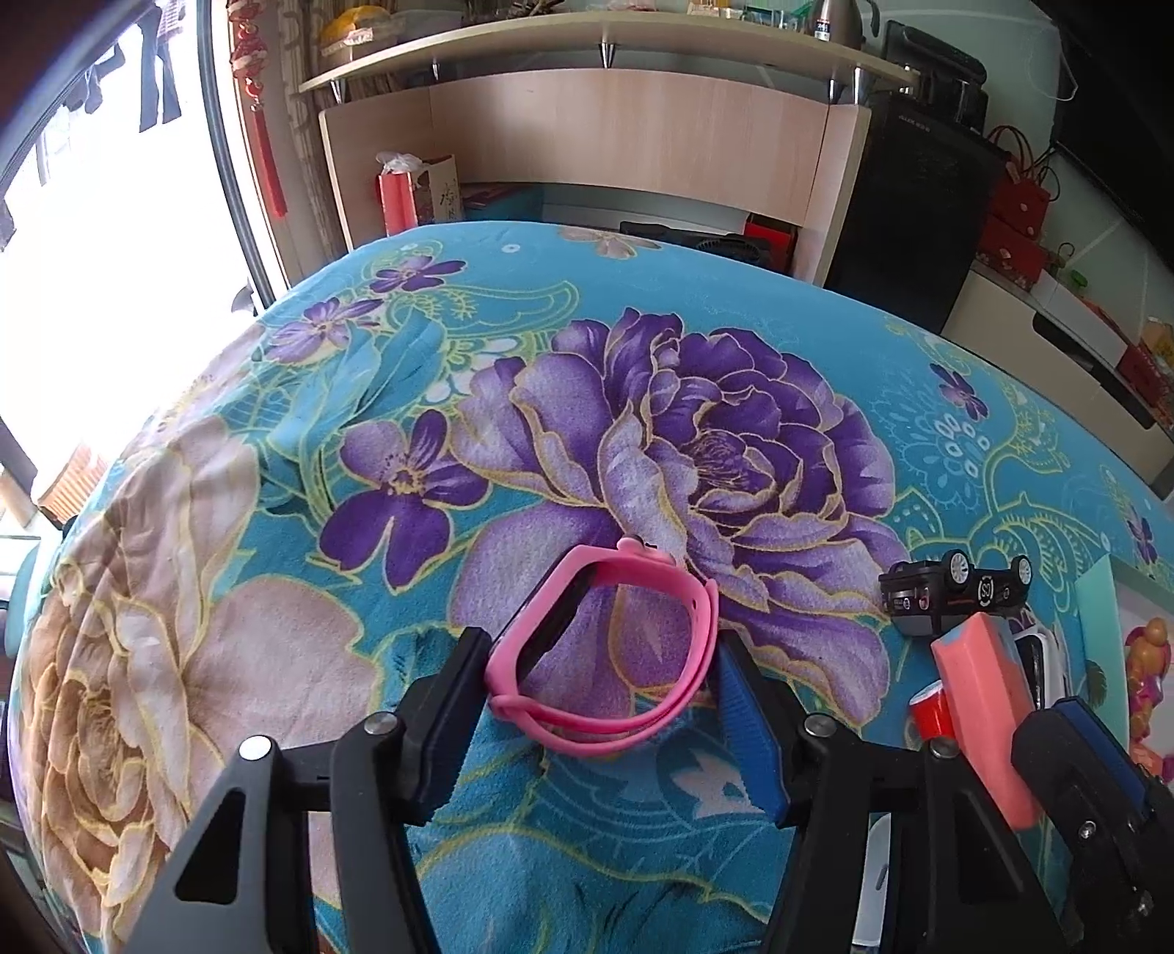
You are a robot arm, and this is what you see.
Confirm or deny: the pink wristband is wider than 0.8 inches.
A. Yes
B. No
A
